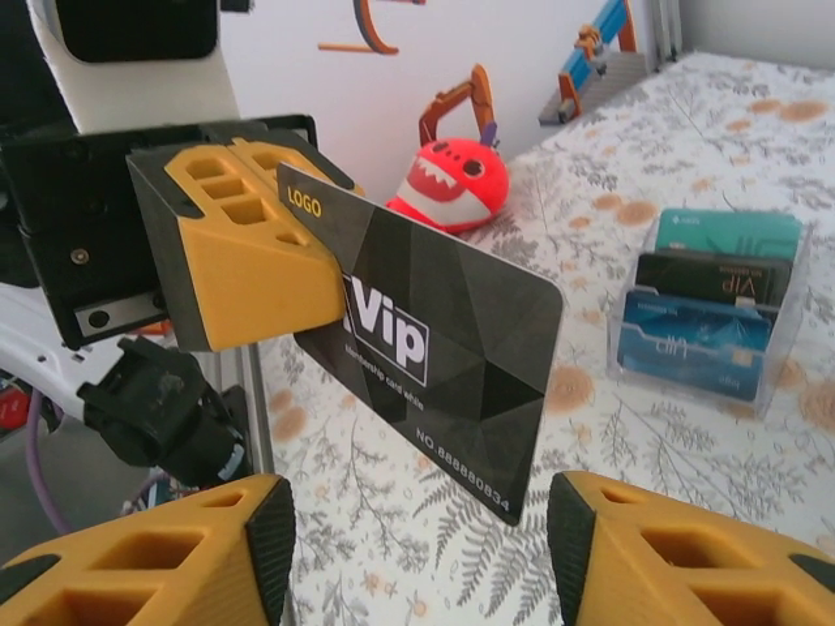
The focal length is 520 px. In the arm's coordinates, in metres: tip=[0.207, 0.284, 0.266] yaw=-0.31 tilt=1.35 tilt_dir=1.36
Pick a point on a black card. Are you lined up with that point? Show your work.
Black card: pixel (418, 354)
Spot straight below the gripper: below the image
Gap right in the image ≈ 0.004 m
Gap up in the image ≈ 0.027 m
Image right, in the arm's axes = (cos(yaw), sin(yaw)) = (cos(-0.31), sin(-0.31)) = (0.952, -0.305)
Image up, in the arm's axes = (-sin(yaw), cos(yaw)) = (0.305, 0.952)
Move = gap right × image right + gap up × image up = 0.004 × (0.952, -0.305) + 0.027 × (0.305, 0.952) = (0.012, 0.024) m
Target = tip + move = (0.207, 0.284) + (0.012, 0.024) = (0.219, 0.308) m
Length of the move = √(0.012² + 0.024²) = 0.027 m
Lined up (within 0.02 m)? 0.027 ≥ 0.02, so no
